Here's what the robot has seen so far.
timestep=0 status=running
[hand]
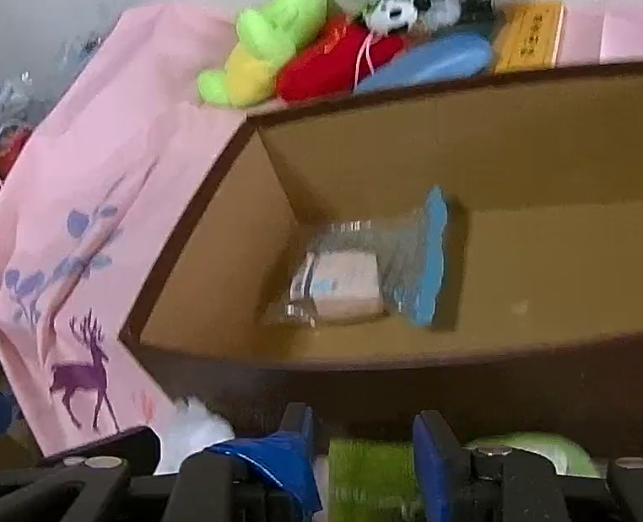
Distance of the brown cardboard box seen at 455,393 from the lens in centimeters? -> 24.0 centimeters.
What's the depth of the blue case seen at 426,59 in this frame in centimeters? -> 56.4 centimeters.
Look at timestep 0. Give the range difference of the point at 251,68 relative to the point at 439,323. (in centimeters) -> 29.4 centimeters.
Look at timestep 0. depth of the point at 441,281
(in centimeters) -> 40.7 centimeters.
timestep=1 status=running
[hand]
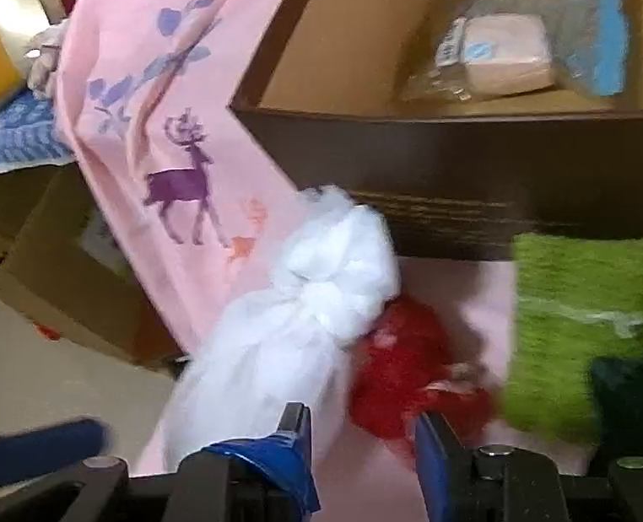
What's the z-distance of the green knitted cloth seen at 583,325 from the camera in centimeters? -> 19.4 centimeters.
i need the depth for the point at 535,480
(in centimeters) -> 8.3 centimeters.
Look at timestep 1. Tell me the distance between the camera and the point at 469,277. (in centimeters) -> 27.0 centimeters.
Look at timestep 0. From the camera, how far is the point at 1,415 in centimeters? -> 21.3 centimeters.
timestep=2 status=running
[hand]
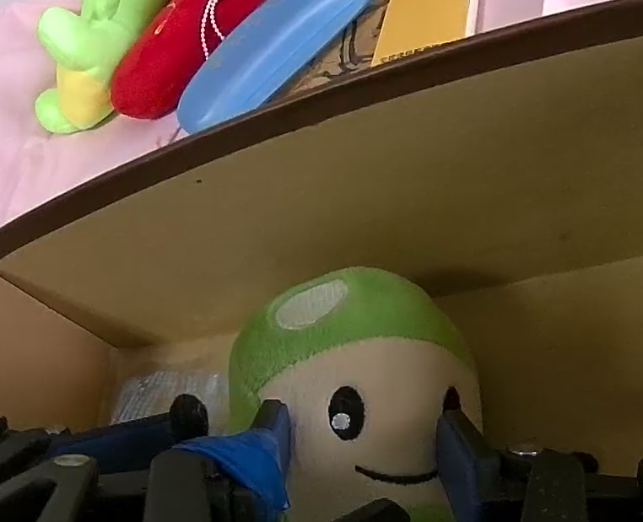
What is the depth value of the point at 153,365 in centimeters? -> 29.6 centimeters.
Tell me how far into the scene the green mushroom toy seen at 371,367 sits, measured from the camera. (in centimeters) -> 14.1 centimeters.
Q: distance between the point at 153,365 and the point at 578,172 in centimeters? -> 21.4 centimeters.
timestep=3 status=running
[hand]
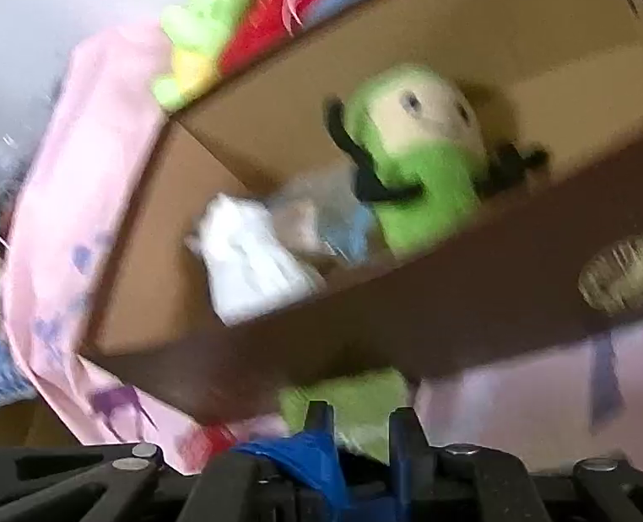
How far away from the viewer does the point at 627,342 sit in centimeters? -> 25.0 centimeters.
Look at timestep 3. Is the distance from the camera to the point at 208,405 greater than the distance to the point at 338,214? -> No.
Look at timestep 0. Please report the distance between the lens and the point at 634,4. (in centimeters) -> 60.7 centimeters.
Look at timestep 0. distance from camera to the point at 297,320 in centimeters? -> 41.3 centimeters.
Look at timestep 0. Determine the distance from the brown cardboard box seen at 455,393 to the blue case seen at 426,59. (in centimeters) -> 40.6 centimeters.
